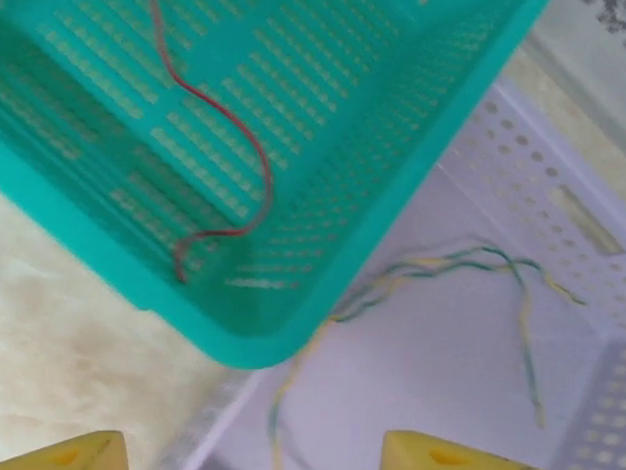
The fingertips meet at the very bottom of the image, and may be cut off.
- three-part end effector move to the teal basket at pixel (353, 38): 7.6 cm to the right, then 4.5 cm up, then 35.6 cm forward
